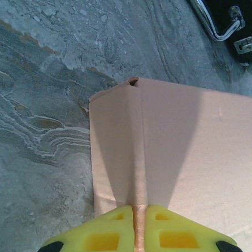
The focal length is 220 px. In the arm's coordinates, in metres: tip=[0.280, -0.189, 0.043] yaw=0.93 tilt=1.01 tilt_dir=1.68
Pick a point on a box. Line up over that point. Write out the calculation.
Box: pixel (189, 147)
Spot straight below the gripper: (87, 210)
Error right in the image ≈ 0.029 m
Error up in the image ≈ 0.032 m
Image right, in the arm's axes = (cos(yaw), sin(yaw)) = (cos(0.93), sin(0.93)) = (0.598, 0.802)
Image up, in the arm's axes = (-sin(yaw), cos(yaw)) = (-0.802, 0.598)
Move = error right * image right + error up * image up = 0.029 * (0.598, 0.802) + 0.032 * (-0.802, 0.598) = (-0.008, 0.042) m
Target = tip + move = (0.280, -0.189) + (-0.008, 0.042) = (0.272, -0.147) m
Length of the move = sqrt((-0.008)^2 + 0.042^2) = 0.043 m
Lined up before the move (within 0.02 m)? 0.043 >= 0.02, so no
